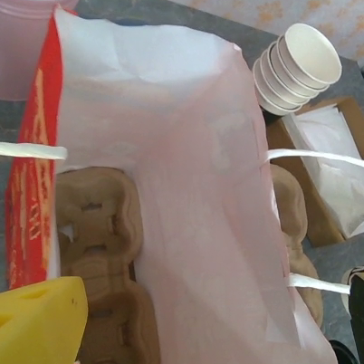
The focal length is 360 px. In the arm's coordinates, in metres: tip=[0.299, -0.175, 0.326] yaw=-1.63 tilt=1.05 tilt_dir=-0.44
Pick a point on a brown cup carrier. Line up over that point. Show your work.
Brown cup carrier: pixel (98, 242)
Where the gripper would land: (40, 331)
Offset right in the picture ≈ 0.037 m
Offset up in the picture ≈ 0.085 m
Picture right, in the arm's axes = (cos(yaw), sin(yaw)) = (cos(-1.63), sin(-1.63)) = (-0.059, -0.998)
Picture up, in the arm's axes = (-sin(yaw), cos(yaw)) = (0.998, -0.059)
Move = offset right × picture right + offset up × picture up = 0.037 × (-0.059, -0.998) + 0.085 × (0.998, -0.059) = (0.083, -0.042) m
Goal = tip + move = (0.299, -0.175) + (0.083, -0.042) = (0.382, -0.217) m
Length of the move = √(0.083² + (-0.042)²) = 0.093 m
Already lined up (within 0.02 m)? 0.093 ≥ 0.02, so no
